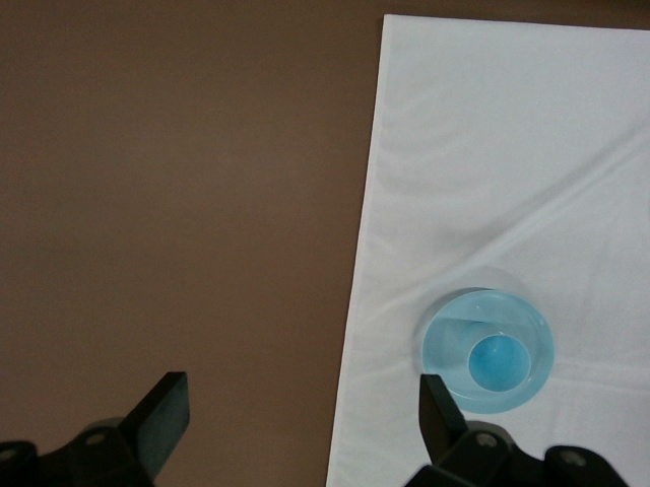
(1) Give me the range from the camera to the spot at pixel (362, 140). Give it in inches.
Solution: I'd say 21.5in.
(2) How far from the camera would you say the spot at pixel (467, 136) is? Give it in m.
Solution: Estimated at 0.534m.
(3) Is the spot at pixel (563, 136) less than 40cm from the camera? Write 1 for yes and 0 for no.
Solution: 0
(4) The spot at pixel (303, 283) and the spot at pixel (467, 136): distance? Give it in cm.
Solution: Approximately 30.9cm.
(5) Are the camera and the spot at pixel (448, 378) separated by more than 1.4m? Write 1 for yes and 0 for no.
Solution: 0
